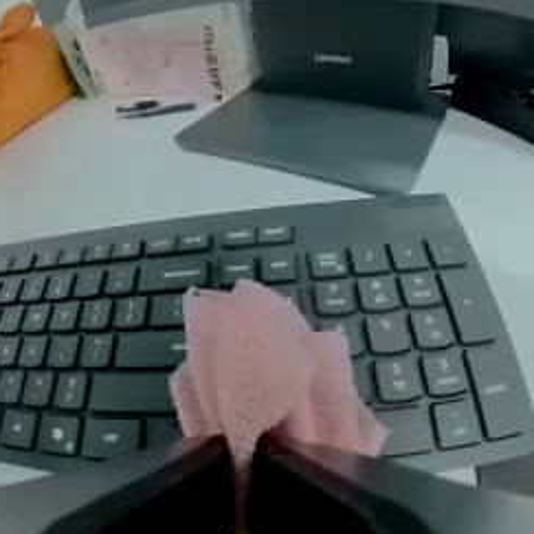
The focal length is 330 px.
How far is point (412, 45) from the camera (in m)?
0.22
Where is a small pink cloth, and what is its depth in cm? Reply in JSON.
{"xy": [258, 374], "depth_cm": 10.7}
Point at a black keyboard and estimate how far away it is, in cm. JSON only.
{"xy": [42, 350], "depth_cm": 14.8}
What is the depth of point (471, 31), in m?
0.25
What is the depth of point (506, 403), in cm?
10.2
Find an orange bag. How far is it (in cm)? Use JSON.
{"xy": [3, 86], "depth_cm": 40.6}
